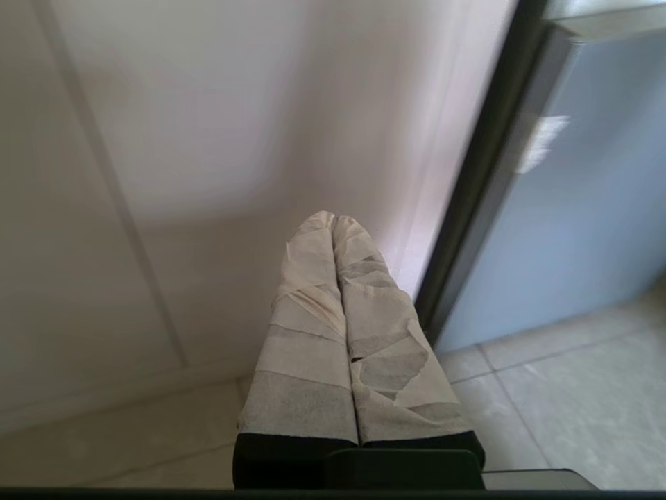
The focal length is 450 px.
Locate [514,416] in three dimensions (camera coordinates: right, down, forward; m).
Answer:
(0.402, 0.375, 1.077)

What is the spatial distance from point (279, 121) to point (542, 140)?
36.2cm

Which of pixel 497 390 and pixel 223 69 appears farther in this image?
pixel 497 390

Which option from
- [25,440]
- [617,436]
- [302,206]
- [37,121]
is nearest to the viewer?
[37,121]

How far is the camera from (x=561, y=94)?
2.022 ft

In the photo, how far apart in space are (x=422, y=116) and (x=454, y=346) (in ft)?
2.11

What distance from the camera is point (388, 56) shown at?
0.57 m

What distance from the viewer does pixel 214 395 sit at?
1.02 metres

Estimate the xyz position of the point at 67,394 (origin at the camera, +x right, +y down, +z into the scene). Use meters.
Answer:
(-0.602, 0.325, 0.979)

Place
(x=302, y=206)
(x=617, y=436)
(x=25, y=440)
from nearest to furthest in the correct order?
1. (x=302, y=206)
2. (x=25, y=440)
3. (x=617, y=436)

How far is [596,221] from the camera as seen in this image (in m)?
0.86

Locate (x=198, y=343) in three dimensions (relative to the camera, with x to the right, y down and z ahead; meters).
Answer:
(-0.295, 0.200, 0.963)

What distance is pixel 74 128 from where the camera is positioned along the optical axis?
0.53 m

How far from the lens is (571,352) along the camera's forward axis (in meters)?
1.20

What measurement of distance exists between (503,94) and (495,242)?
0.811 feet

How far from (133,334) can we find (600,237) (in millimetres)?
911

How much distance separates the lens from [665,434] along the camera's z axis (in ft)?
3.56

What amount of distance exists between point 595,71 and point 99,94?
0.59 metres

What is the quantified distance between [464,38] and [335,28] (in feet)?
0.56

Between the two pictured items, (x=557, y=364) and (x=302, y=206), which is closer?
(x=302, y=206)

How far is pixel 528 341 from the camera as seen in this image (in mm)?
1204

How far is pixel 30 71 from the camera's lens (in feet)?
1.51
